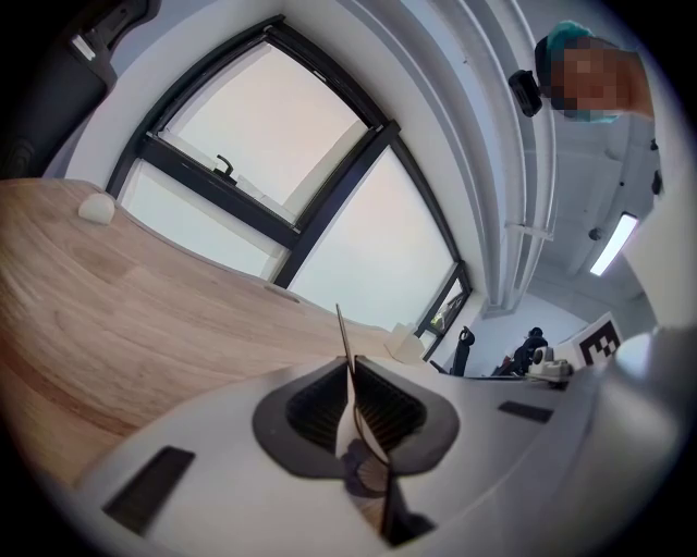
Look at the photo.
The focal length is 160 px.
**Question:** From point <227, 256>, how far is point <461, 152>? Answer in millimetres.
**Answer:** about 1371 mm

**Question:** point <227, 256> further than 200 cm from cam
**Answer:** nope

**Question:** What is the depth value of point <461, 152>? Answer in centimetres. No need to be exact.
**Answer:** about 71 cm

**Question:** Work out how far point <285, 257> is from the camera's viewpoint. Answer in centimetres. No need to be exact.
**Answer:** about 73 cm

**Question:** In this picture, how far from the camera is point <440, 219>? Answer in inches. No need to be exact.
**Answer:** about 48 in

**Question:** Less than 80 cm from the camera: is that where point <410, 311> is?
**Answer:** nope

